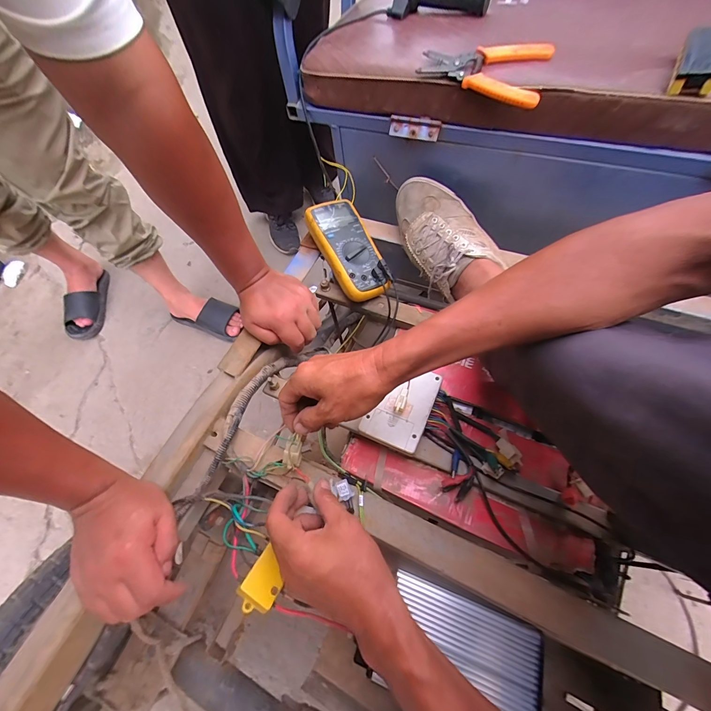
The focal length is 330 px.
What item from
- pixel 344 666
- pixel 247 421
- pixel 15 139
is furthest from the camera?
pixel 247 421

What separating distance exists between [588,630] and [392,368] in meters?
0.31

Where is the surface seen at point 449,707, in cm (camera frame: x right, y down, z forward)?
(7.0, 26.1, 24.2)

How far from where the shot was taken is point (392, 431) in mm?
417

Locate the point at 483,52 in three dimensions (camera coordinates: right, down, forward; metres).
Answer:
(0.157, -0.372, 0.399)

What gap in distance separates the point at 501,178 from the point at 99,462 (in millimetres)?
639

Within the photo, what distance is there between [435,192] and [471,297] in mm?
283

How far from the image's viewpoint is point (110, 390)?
947mm

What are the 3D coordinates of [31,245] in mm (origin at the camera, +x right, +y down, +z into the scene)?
(-848, -289, 853)

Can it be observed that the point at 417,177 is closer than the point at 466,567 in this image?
No

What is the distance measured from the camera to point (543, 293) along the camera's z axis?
254 mm

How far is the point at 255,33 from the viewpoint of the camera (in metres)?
0.66

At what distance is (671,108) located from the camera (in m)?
0.35

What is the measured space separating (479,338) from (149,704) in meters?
0.63

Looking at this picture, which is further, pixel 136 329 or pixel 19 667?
pixel 136 329

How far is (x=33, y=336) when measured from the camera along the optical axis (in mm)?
1032

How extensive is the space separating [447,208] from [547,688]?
1.928 feet

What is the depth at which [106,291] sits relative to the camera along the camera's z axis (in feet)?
3.51

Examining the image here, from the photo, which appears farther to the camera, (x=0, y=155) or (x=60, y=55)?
(x=0, y=155)

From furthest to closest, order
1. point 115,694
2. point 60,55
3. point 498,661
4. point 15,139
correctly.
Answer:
1. point 15,139
2. point 115,694
3. point 498,661
4. point 60,55

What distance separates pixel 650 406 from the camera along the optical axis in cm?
18.9

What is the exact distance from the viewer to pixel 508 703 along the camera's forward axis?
29.3cm

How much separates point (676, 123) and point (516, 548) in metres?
0.50
